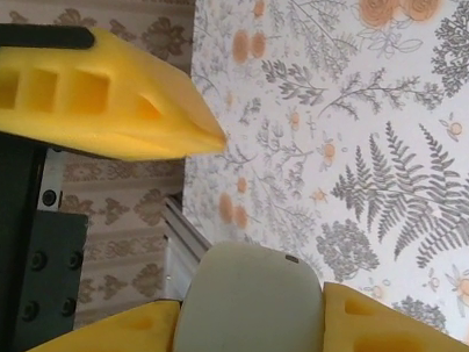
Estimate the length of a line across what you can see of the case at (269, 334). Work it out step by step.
Physical size: about 2.4 cm
Endpoints: (176, 331), (322, 337)
Size in pixels = sqrt((322 - 176)^2 + (337 - 331)^2) = 146 px
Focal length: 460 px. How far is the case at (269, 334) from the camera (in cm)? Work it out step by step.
Depth = focal length * physical size / size in pixels = 460 * 2.4 / 146 = 7.6 cm
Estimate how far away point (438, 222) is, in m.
0.301
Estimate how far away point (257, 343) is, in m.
0.071
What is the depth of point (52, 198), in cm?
16.2
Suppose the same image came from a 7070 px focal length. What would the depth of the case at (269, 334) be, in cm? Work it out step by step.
Depth = focal length * physical size / size in pixels = 7070 * 2.4 / 146 = 116.2 cm
